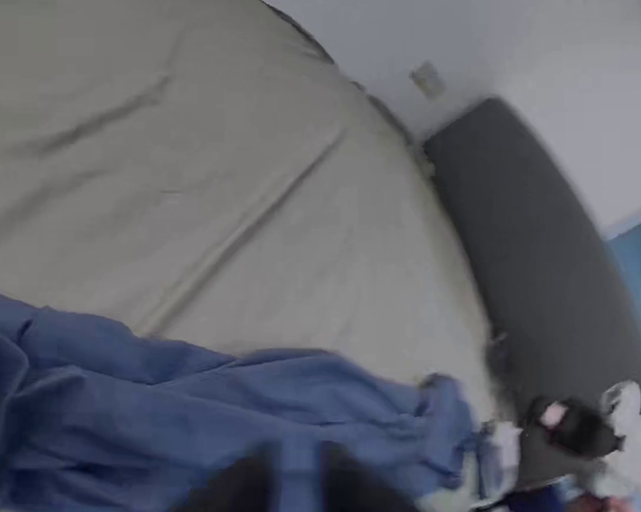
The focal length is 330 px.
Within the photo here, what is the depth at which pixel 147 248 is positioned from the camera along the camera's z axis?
0.714 feet

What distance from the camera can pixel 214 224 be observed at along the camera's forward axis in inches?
11.20

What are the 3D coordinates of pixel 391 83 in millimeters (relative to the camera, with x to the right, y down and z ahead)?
(320, -774, 1359)

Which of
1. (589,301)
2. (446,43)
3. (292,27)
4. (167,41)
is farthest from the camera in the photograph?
(446,43)

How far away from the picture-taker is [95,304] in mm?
169

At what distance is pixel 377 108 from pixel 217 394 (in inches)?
55.53

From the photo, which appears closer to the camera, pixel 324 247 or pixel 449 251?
pixel 324 247

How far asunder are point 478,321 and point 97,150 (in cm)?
102.2

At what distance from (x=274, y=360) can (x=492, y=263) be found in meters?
1.07

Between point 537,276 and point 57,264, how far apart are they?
118.1 centimetres

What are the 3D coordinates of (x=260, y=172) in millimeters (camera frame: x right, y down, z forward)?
(-69, -99, 384)

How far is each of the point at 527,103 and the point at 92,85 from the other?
5.494 ft

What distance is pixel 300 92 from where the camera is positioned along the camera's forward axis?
0.65 meters

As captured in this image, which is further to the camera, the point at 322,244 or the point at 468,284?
the point at 468,284

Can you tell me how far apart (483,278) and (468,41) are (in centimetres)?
101.3

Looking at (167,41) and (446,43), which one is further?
(446,43)

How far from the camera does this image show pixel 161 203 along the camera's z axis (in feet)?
0.81

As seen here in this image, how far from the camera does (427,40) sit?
118.9 centimetres

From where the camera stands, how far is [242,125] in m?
0.41

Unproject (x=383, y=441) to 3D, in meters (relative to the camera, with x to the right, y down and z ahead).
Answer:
(0.067, 0.188, 0.301)

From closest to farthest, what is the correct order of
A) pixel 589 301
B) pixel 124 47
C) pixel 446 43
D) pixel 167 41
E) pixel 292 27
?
pixel 124 47
pixel 167 41
pixel 589 301
pixel 292 27
pixel 446 43

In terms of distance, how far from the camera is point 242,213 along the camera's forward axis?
323 mm

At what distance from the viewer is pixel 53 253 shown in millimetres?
160
